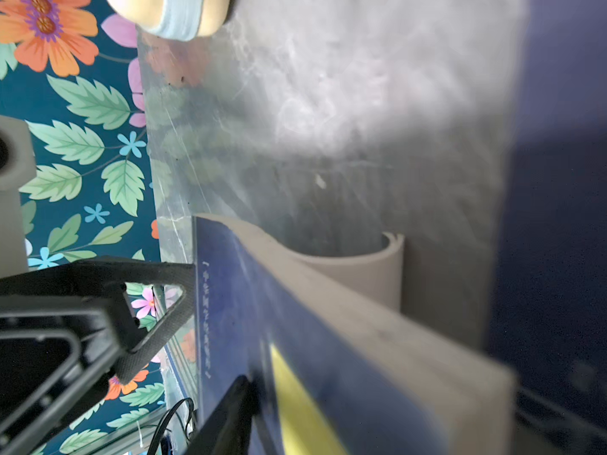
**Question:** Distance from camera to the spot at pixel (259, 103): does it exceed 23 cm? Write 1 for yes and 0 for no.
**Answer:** 0

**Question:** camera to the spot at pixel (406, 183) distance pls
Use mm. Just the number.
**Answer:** 76

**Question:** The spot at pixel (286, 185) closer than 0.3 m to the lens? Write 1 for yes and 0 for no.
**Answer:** 1

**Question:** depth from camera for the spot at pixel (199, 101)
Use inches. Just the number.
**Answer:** 6.9

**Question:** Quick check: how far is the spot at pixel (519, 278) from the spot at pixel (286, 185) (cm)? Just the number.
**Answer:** 8.4

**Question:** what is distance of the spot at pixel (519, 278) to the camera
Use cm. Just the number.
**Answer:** 5.8

